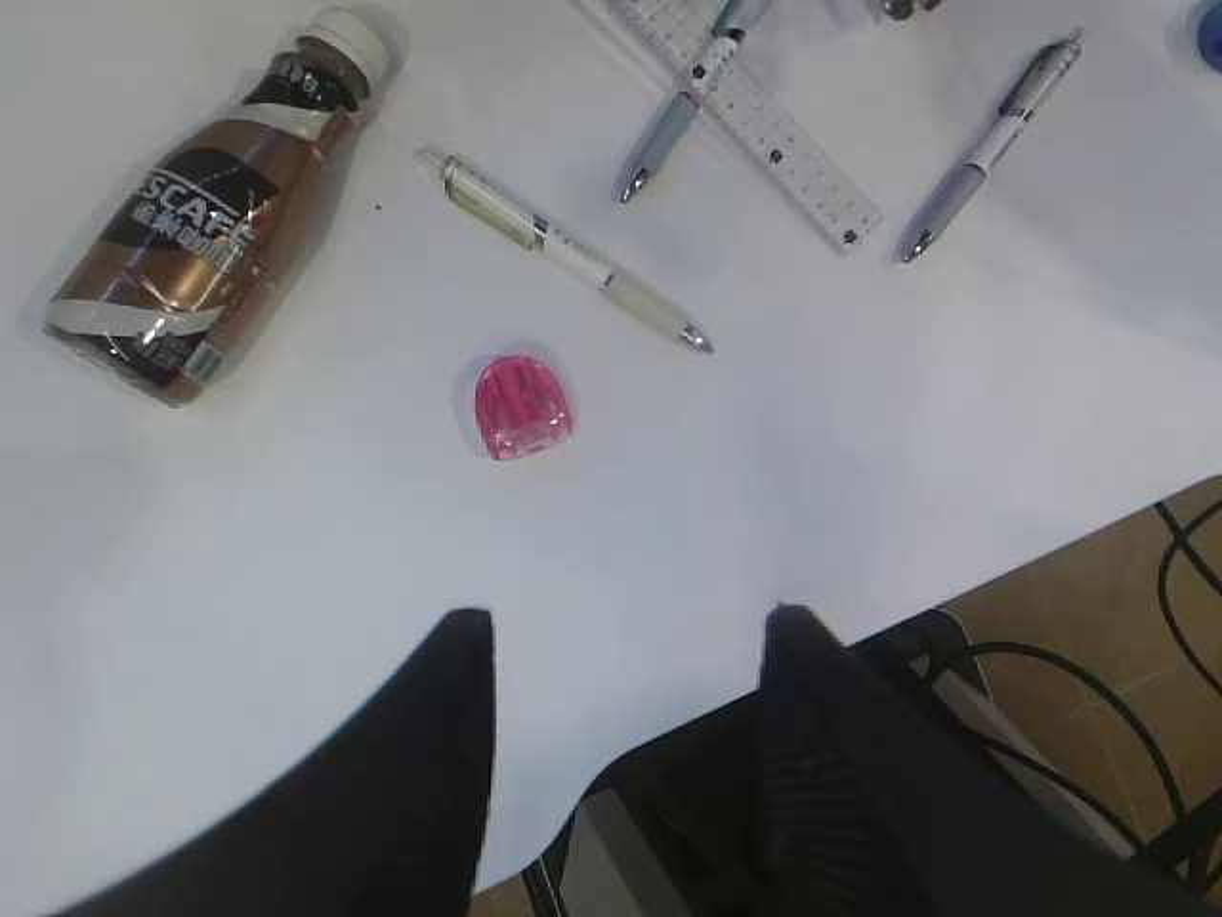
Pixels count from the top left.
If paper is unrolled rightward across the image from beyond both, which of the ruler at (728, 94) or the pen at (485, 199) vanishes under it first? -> The pen.
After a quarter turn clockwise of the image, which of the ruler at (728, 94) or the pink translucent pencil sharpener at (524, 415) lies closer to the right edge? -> The ruler.
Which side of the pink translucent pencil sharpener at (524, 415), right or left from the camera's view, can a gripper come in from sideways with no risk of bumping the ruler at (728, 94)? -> Left.
